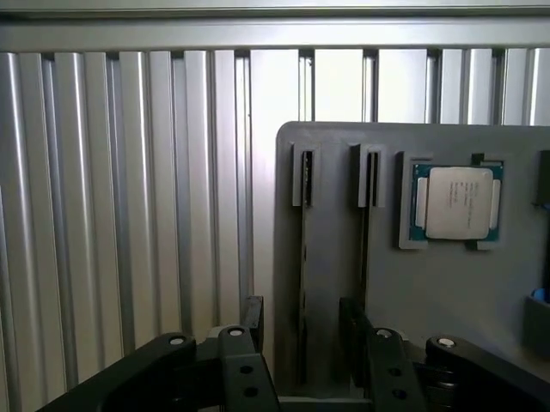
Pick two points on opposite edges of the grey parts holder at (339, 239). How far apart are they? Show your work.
Physical size: about 16.9 cm
Edge pixels: (275, 259), (543, 259)
Size in pixels = 543 - 275 = 268 px
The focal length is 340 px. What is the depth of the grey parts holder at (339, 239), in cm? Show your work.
Distance from the camera = focal length * physical size / size in pixels = 340 * 16.9 / 268 = 21.4 cm
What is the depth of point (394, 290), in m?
0.212
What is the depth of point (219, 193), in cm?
21.5
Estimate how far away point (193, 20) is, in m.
0.207
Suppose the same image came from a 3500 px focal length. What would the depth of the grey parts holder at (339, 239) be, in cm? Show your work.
Distance from the camera = focal length * physical size / size in pixels = 3500 * 16.9 / 268 = 220.7 cm
